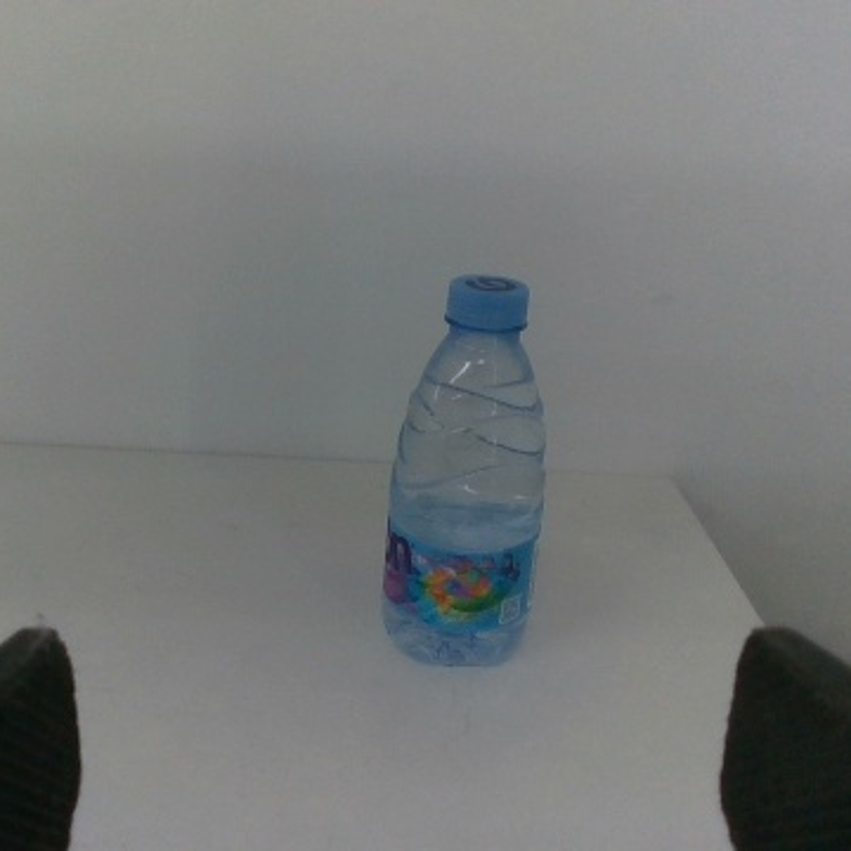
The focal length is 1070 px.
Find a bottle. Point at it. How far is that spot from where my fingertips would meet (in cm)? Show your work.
Where the fingertips would meet: at (406, 709), depth ≈ 11.9 cm
Bottle: at (466, 483), depth ≈ 43.6 cm
Forward = object depth - fingertip depth = 43.6 - 11.9 = 31.7 cm
Right of the fingertips ≈ 4.2 cm
Down from the fingertips ≈ -0.8 cm
Total distance = √(forward² + right² + down²) = √(31.7² + 4.2² + (-0.8)²) = 32.0 cm
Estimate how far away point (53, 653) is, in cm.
11.0
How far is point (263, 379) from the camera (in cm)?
64.6
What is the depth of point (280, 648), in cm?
48.6
